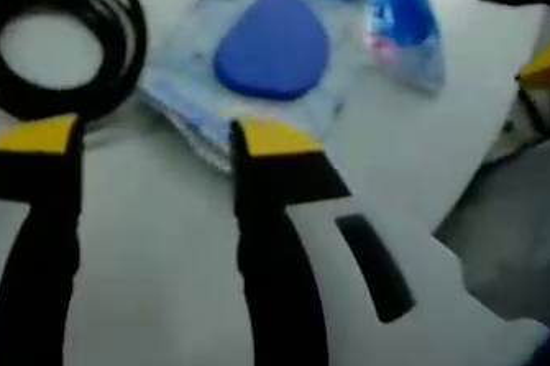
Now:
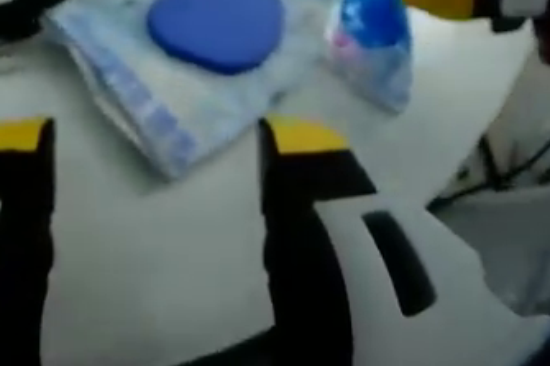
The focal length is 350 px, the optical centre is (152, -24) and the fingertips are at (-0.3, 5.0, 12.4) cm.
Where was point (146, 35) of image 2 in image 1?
[218, 82]
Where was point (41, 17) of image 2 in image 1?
[131, 91]
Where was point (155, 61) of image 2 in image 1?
[232, 104]
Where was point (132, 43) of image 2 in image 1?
[209, 92]
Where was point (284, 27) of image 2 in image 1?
[330, 44]
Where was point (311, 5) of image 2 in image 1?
[347, 19]
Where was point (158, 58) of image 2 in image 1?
[234, 100]
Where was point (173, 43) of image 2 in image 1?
[242, 83]
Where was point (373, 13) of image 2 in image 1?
[400, 9]
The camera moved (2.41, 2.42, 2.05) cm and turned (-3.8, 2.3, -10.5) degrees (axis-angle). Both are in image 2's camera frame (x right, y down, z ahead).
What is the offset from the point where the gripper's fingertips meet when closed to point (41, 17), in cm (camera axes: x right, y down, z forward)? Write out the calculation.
In image 1: (131, 91)
Lens distortion: small
Corrected for the turn = (131, 91) rotated by (3.8, -2.3, 10.5) degrees = (99, 59)
Shift in x = 99 - 41 = 58 px
Pixels from centre = 99 - 152 = -53 px
Depth = (focal length * move right - pixels from centre * move ahead) / shift = (350 * 2.41 - (-53) * 2.05) / 58 = (843.5 - (-108.65)) / 58 = 952.15 / 58 = 16.4 cm
Right of the camera ~ -5.4 cm
Down from the camera ~ 2.0 cm
From the fingertips = (right, down, depth) - fingertips = (-5.4, 2.0, 16.4) - (-0.3, 5.0, 12.4) = (-5.1, -3.0, 4.0) cm
Between the fingers? no
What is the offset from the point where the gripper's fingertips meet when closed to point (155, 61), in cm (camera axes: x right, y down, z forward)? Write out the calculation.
In image 1: (232, 104)
Lens distortion: too large to triangulate
Depth by eye ~ 17.3 cm
Right of the camera = (x - centre x) * depth / focal length = (155 - 152) * 17.3 / 350 = 0.1 cm
Down from the camera = (y - centre y) * depth / focal length = (61 - (-24)) * 17.3 / 350 = 4.2 cm
From the fingertips = (right, down, depth) - fingertips = (0.1, 4.2, 17.3) - (-0.3, 5.0, 12.4) = (0.4, -0.8, 4.9) cm
Between the fingers? no
